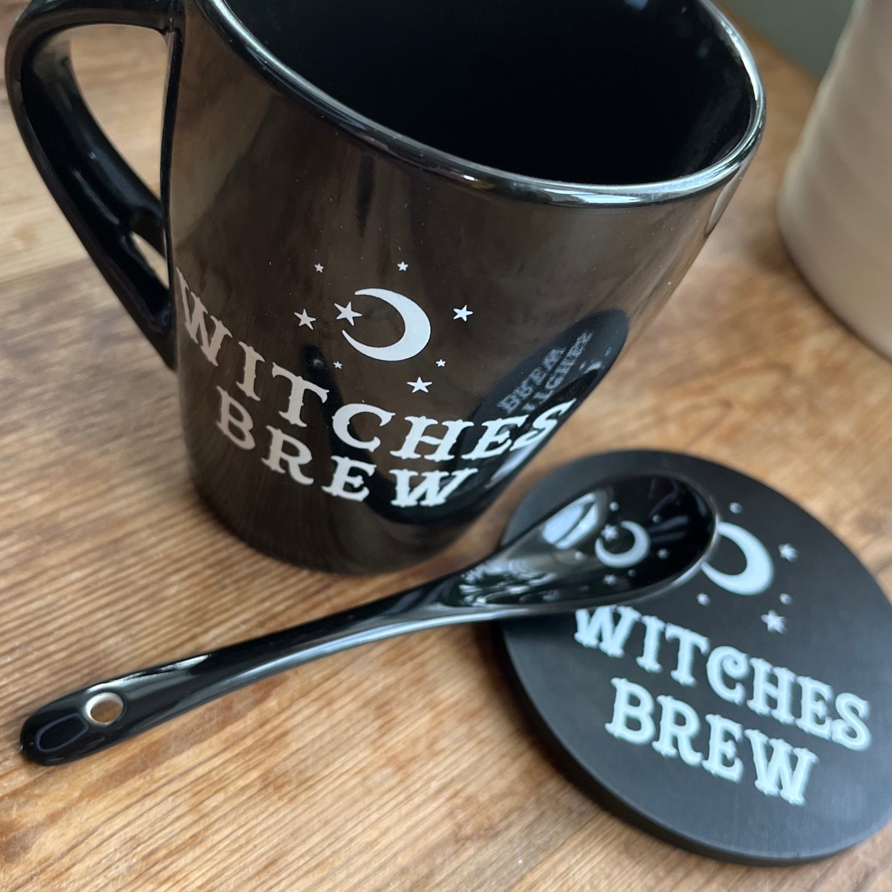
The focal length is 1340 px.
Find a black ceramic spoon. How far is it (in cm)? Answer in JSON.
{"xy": [498, 586], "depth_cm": 25.2}
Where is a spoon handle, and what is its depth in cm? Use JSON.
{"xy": [214, 676], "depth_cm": 22.2}
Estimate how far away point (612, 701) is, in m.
0.244
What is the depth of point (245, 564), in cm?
25.3
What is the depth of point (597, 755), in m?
0.235
